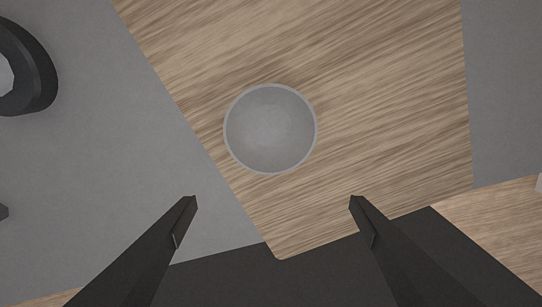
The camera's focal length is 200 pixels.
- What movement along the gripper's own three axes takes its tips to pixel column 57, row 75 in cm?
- left: 21.5 centimeters, then up: 5.2 centimeters, then forward: 13.1 centimeters
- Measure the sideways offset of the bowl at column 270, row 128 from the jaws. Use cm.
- left: 0.2 centimeters
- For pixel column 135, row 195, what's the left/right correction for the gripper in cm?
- left: 17.6 centimeters
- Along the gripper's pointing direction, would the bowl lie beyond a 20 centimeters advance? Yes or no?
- no
